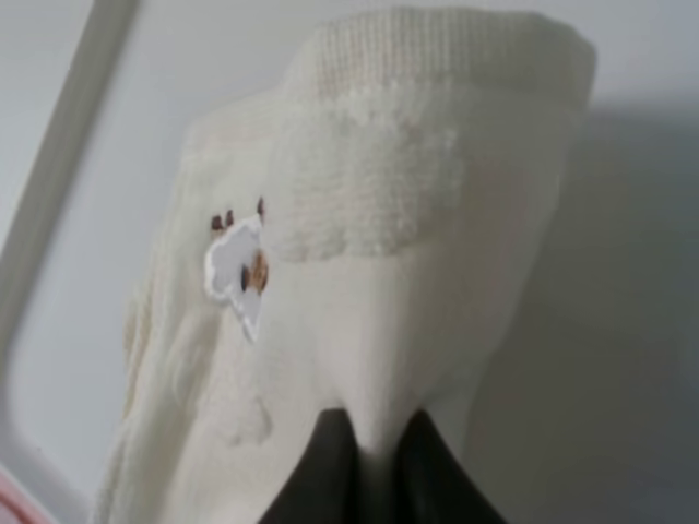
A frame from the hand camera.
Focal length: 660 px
Q: Range to point (14,40)?
A: The z-distance from the camera to point (14,40) is 283 millimeters.
Q: Depth reading at point (262,31)?
A: The image puts point (262,31) at a depth of 224 millimeters.
Q: Looking at this photo, is point (111,293) or point (494,455) farther from where the picture was taken?
A: Between point (111,293) and point (494,455), the object deeper in the scene is point (111,293).
Q: Quick one: depth of point (506,508)?
A: The camera is separated from point (506,508) by 176 millimeters.
Q: Quick sanity check: point (93,201) more than 400 millimeters out from the camera?
A: No.
Q: Give me the range from the camera to point (529,445).
A: The distance between the lens and point (529,445) is 176 millimeters.
Q: Can you measure point (93,201) to point (111,293)?
A: Going straight from point (93,201) to point (111,293) covers 37 millimeters.
